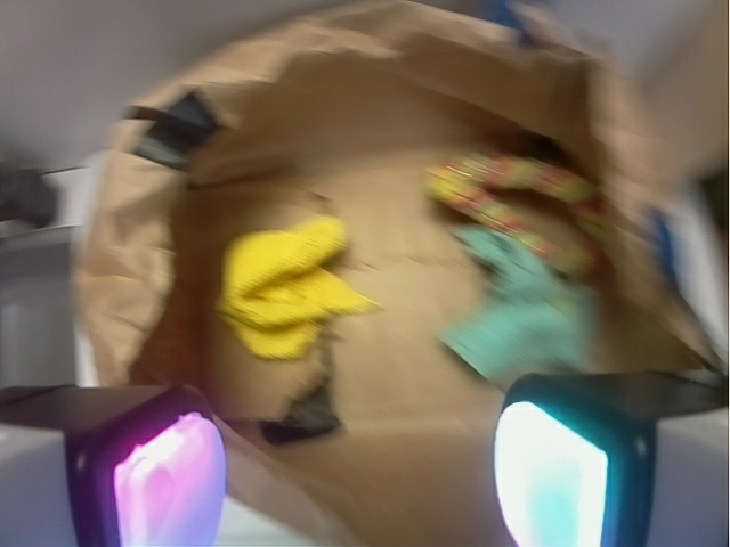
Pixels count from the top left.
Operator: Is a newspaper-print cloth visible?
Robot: Nope.
